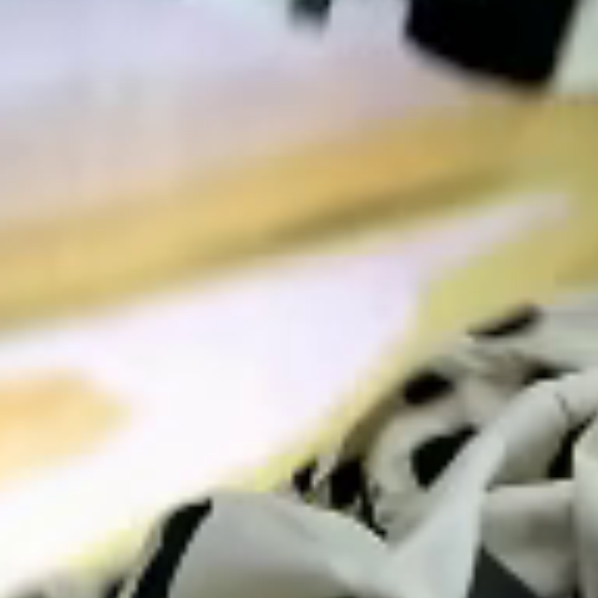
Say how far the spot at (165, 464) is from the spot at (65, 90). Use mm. 329
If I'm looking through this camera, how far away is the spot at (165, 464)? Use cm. 82.2
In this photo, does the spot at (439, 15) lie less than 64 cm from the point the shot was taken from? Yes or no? no
